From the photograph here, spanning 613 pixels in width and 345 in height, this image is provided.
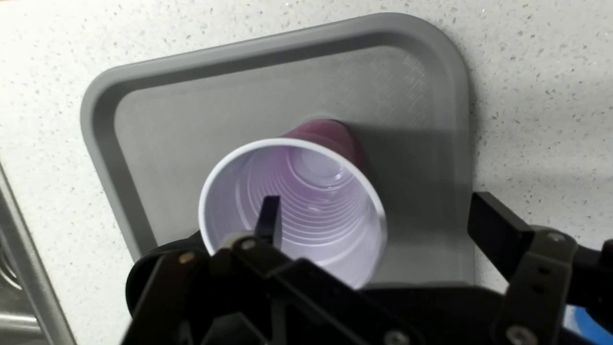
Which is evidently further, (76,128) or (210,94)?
(76,128)

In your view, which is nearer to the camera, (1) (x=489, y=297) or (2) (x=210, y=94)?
(1) (x=489, y=297)

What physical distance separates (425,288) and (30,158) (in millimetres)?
387

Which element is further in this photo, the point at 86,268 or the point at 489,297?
the point at 86,268

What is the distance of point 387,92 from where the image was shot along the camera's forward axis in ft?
0.830

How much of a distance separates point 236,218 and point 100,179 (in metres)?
0.179

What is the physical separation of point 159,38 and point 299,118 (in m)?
0.124

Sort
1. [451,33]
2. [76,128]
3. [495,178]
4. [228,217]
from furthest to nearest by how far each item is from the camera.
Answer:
[76,128] → [495,178] → [451,33] → [228,217]

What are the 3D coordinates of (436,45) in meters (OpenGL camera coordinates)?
(0.082, 0.080, -0.228)

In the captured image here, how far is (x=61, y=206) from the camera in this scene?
1.154 feet

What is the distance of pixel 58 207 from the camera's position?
1.158 ft

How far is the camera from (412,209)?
0.282 meters

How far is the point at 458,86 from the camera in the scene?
23.3 centimetres

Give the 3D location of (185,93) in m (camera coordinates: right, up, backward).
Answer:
(-0.100, 0.060, -0.282)

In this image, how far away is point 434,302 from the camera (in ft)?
0.289

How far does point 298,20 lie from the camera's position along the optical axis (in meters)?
0.247

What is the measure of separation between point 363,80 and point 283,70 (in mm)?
59

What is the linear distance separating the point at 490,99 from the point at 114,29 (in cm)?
28.7

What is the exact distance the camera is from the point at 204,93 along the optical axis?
0.914 feet

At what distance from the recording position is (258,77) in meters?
0.266

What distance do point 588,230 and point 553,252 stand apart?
0.214 meters

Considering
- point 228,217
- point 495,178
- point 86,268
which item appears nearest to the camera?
point 228,217

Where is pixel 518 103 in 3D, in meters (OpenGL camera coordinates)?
(0.144, 0.045, -0.241)
